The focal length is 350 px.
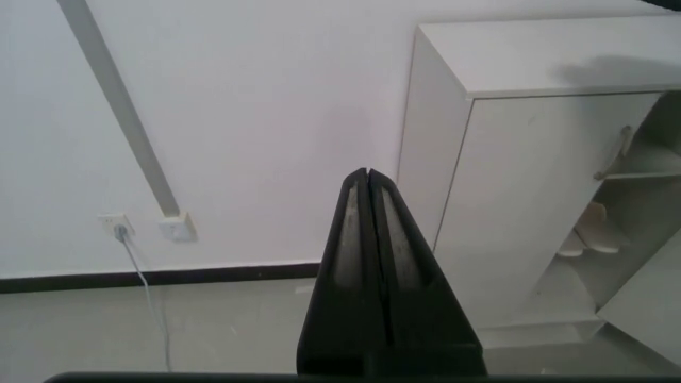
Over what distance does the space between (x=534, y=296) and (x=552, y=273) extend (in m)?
0.098

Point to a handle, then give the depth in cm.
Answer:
[612,154], 47.0 cm

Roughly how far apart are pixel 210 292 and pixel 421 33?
2.923 feet

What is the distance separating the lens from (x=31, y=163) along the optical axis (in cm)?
74.3

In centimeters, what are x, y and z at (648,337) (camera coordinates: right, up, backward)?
(69.1, -31.7, -77.6)

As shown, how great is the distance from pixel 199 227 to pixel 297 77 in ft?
1.592

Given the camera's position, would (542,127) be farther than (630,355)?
No

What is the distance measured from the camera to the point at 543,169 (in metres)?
0.475

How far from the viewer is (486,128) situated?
416mm

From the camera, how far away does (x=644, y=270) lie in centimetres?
71.1

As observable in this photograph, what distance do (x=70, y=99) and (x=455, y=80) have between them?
0.685 metres

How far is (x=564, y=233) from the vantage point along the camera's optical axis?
586 mm

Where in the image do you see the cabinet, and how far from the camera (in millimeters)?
[512,64], 439 millimeters

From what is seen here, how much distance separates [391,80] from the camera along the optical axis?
2.171ft

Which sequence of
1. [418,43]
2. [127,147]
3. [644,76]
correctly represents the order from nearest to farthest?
[644,76] < [418,43] < [127,147]

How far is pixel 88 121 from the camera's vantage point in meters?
0.684

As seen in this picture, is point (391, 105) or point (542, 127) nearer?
point (542, 127)

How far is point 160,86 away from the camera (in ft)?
2.107

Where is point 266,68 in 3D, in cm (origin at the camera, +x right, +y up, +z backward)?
(-13.1, 23.1, -63.2)
